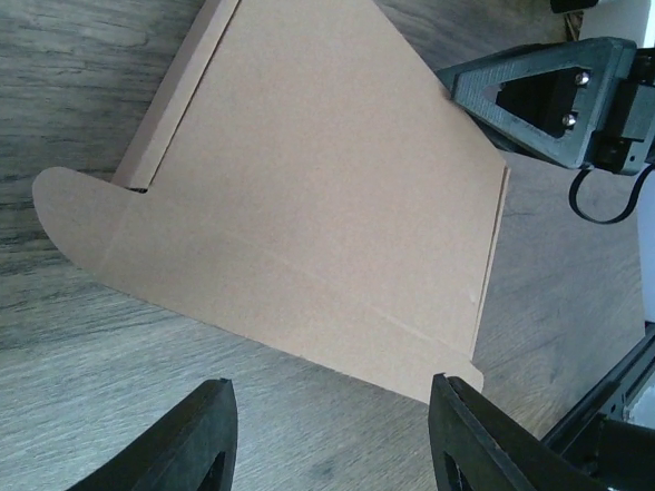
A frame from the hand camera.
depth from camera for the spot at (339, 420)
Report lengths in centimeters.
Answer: That's 22.0cm.
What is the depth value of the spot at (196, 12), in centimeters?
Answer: It's about 17.7cm away.
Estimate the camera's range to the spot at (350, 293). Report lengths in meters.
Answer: Around 0.183m.
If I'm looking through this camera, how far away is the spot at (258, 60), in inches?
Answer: The depth is 6.3in.
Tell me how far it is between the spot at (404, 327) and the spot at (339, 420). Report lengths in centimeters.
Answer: The distance is about 6.0cm.
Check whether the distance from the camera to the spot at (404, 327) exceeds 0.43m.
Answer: nope
